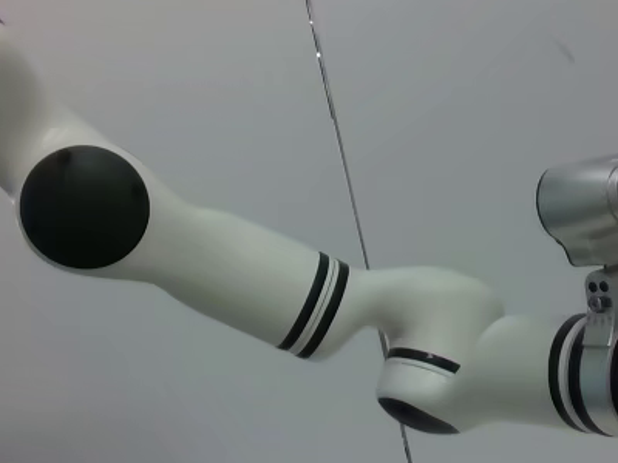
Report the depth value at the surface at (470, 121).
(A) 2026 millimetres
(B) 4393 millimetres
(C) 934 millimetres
(C) 934 millimetres
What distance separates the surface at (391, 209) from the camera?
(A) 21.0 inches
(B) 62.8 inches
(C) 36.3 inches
(C) 36.3 inches
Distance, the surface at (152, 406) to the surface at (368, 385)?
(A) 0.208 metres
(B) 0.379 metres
(A) 0.208 metres
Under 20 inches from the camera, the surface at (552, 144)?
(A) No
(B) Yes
(A) No
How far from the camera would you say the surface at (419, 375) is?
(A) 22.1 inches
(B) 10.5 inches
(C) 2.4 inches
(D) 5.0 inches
(A) 22.1 inches
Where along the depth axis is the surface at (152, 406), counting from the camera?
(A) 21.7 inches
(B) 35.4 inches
(B) 35.4 inches
